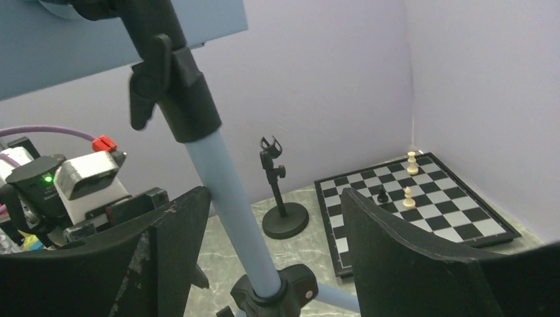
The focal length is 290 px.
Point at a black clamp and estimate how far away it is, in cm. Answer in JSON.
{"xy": [282, 305], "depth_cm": 18.7}
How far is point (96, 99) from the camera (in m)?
0.663
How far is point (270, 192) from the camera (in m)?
0.841
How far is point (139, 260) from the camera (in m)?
0.079
